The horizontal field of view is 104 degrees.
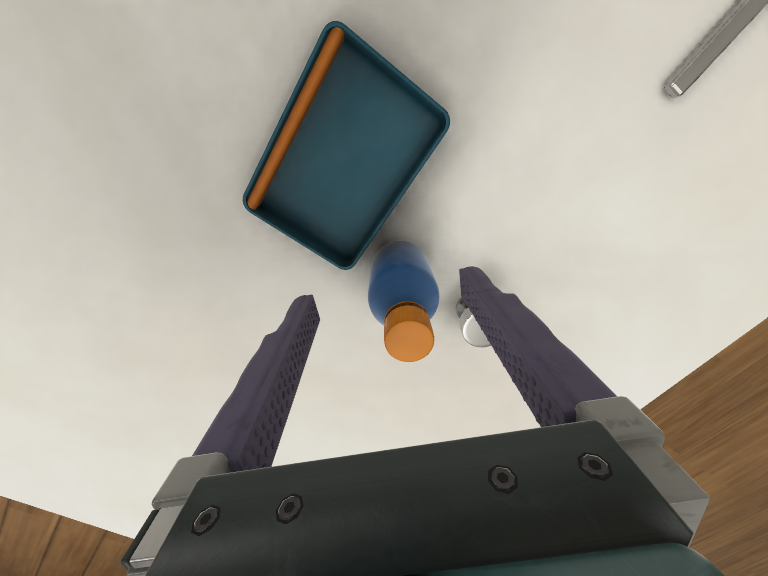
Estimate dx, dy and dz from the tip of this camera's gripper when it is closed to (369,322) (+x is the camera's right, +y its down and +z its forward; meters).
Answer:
(-0.017, 0.031, 0.132)

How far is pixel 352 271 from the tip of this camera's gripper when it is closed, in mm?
116

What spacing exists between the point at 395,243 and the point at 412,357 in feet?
0.380

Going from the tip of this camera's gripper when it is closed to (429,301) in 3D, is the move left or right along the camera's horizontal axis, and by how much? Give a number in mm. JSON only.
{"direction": "right", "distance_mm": 28}

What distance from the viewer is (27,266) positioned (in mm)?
277

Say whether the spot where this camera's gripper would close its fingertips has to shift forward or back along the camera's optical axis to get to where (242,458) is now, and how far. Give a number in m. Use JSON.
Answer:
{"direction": "back", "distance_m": 0.090}

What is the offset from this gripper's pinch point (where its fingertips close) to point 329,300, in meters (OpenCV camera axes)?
(-0.055, 0.008, 0.122)

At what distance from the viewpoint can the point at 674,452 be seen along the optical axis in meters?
1.500

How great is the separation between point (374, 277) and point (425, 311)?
0.049m

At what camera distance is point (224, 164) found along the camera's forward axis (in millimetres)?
241

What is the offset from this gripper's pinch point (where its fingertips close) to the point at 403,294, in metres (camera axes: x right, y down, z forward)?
(0.010, 0.000, 0.021)

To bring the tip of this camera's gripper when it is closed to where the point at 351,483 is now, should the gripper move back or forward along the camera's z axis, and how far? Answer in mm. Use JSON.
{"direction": "back", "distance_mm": 114}

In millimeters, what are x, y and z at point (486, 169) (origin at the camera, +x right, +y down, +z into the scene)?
(83, -96, 242)

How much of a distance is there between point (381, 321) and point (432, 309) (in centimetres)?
3.6

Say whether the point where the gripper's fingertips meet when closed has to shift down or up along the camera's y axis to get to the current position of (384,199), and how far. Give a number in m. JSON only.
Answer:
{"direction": "up", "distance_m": 0.077}

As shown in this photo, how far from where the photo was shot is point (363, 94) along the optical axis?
8.63 inches

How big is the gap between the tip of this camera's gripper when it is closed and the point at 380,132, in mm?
137

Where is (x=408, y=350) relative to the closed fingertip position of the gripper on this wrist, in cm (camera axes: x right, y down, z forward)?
(1.2, 3.1, -0.1)

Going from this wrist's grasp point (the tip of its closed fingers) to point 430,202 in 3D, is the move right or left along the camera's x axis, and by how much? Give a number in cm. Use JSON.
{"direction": "right", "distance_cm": 3.7}

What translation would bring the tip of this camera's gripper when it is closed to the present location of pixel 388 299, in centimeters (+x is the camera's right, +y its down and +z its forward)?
(0.1, 0.4, 2.3)
